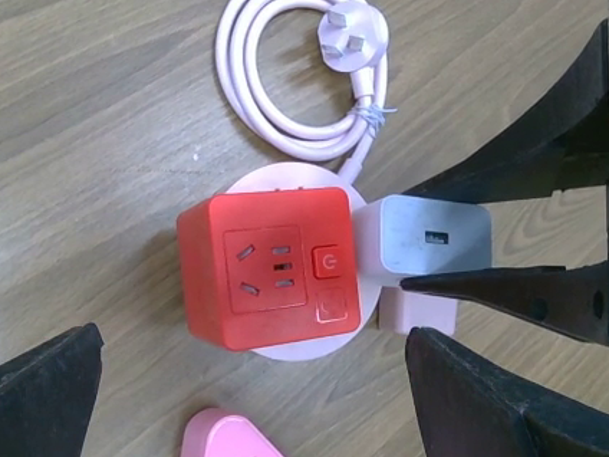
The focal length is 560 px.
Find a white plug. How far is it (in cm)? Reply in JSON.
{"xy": [352, 30], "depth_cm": 29.6}
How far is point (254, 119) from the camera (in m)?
0.299
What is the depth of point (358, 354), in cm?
32.6
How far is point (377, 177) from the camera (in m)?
0.332
